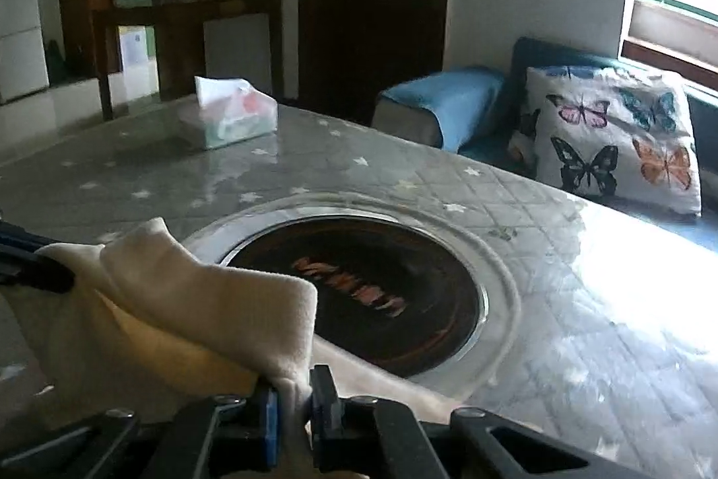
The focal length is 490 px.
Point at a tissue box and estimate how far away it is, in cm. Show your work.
Position in the image: (243, 115)
Edge pixels: (179, 128), (276, 102)
Size in pixels = √((276 − 179)² + (128 − 102)²) = 100 px
Actual size ≈ 15.0 cm
Distance = focal length × actual size / size in pixels = 490 × 15.0 / 100 = 73.5 cm
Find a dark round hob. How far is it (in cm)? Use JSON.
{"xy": [396, 297], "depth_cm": 41.1}
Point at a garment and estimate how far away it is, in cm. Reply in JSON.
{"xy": [154, 330], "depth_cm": 17.5}
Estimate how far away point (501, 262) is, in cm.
44.6
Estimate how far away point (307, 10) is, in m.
2.429
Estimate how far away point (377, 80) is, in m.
2.441
